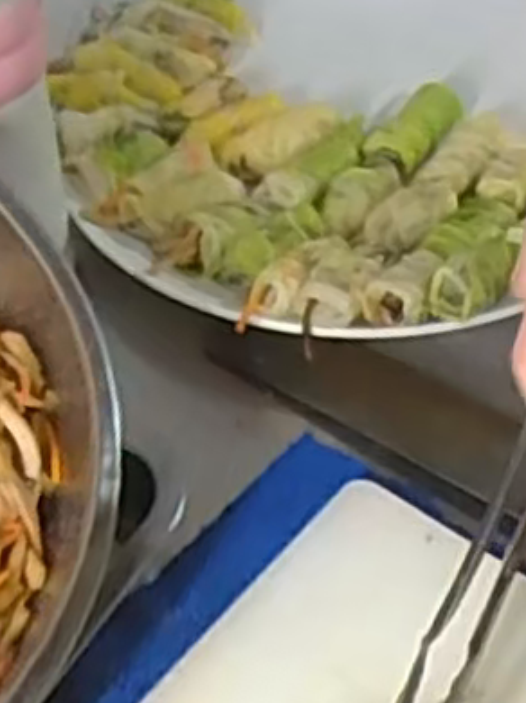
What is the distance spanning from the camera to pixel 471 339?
1.870 ft

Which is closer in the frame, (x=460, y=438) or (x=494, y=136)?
(x=460, y=438)

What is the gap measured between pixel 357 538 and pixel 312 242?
0.504 ft

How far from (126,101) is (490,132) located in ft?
0.662

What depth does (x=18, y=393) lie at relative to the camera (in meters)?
0.495

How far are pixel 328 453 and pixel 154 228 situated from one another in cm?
14.9

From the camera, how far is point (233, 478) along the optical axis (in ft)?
1.797

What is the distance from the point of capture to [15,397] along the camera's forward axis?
492mm

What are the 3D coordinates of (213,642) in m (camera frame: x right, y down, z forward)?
(-0.019, 0.112, 0.480)

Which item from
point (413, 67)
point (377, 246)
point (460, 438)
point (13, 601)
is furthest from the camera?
point (413, 67)

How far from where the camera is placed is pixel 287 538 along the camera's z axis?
52.5 cm

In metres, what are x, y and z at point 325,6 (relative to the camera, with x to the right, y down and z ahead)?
(0.039, -0.215, 0.746)

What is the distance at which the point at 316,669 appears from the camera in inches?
18.59

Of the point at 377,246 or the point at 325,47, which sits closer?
the point at 377,246

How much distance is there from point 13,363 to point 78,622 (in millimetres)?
114

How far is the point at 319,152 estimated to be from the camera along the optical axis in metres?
0.654

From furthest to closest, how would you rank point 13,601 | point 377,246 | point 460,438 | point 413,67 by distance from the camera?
point 413,67 > point 377,246 > point 460,438 > point 13,601

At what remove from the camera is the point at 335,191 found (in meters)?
0.631

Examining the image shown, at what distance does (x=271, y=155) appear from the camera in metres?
0.658

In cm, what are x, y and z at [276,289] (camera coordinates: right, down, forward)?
(0.7, -2.9, 56.3)

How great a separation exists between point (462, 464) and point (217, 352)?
129 mm

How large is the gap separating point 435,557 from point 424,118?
0.883 feet

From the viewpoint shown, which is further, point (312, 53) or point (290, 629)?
point (312, 53)
